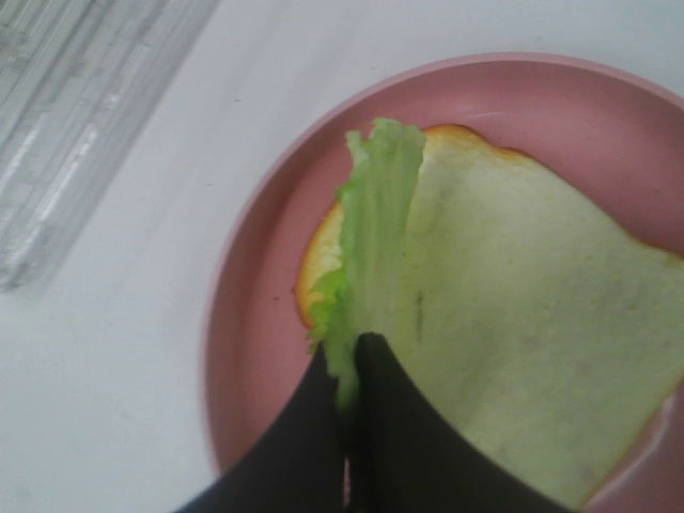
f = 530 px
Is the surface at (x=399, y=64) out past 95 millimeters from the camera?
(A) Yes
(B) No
(A)
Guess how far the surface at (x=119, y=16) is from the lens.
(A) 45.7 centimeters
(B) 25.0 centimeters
(B)
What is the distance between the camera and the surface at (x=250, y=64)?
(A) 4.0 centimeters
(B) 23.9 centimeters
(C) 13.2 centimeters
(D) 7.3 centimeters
(B)
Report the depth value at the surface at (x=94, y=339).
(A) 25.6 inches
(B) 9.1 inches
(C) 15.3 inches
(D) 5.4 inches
(B)
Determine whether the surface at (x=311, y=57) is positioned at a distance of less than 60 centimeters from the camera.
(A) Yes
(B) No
(A)
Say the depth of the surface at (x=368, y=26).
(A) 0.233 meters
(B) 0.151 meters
(A)
